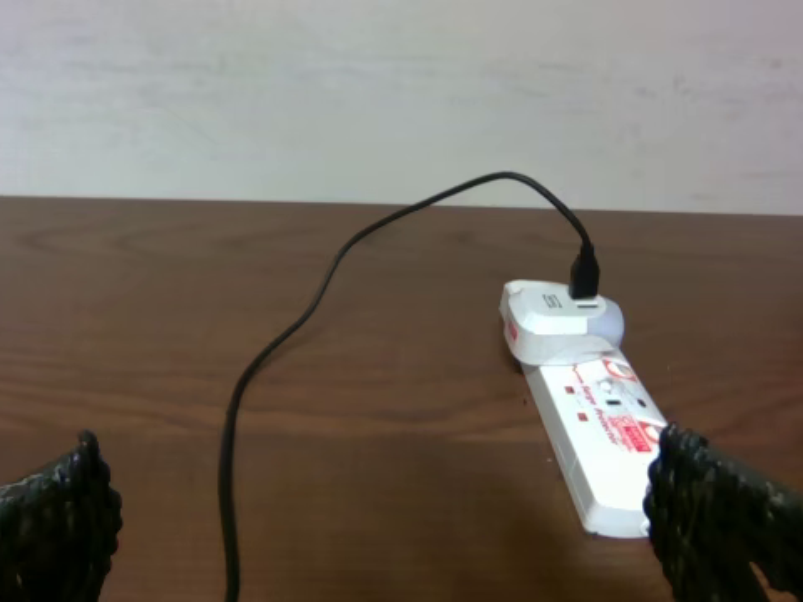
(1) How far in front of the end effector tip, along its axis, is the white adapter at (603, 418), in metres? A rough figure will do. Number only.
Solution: 0.18
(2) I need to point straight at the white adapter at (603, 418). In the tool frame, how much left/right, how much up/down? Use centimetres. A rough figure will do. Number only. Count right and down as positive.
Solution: [13, 12]
